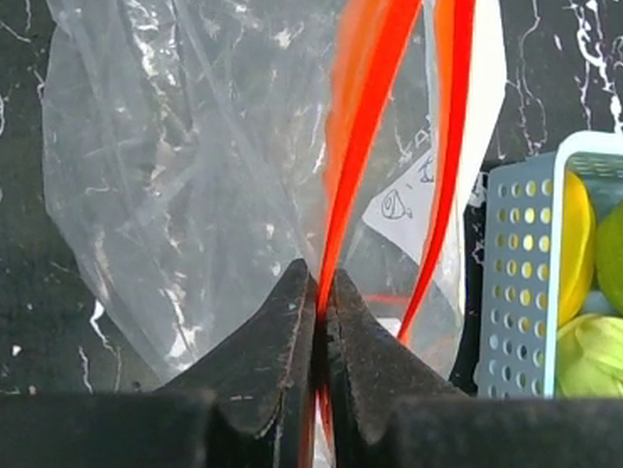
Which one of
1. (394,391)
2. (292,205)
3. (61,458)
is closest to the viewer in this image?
(61,458)

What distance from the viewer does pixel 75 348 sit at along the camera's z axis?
0.348 m

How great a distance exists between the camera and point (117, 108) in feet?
1.145

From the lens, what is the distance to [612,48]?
434 millimetres

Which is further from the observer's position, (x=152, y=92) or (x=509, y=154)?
(x=509, y=154)

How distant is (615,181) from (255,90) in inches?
9.43

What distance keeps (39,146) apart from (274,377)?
29.4 cm

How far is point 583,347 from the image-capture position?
0.354m

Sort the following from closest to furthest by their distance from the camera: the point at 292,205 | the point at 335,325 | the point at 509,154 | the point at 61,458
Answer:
the point at 61,458
the point at 335,325
the point at 292,205
the point at 509,154

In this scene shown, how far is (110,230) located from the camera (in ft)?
1.149

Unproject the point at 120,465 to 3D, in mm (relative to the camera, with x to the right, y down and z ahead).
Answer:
(-9, 11, 32)

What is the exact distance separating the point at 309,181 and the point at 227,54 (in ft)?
0.277

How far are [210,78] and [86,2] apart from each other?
2.93 inches

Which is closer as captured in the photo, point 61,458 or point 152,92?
point 61,458

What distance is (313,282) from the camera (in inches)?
5.52

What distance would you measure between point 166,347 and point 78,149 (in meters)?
0.114

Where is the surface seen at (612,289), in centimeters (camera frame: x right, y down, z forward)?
(16.8, 3.1, 36.7)

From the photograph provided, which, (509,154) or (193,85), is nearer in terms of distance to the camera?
(193,85)

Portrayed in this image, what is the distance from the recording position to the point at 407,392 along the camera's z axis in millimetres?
79

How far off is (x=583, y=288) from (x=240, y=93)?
0.729 feet

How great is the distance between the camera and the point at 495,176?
0.396 m

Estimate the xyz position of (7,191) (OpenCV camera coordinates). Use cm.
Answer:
(-15.3, -2.2, 33.6)

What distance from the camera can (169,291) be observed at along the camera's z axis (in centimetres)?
36.0
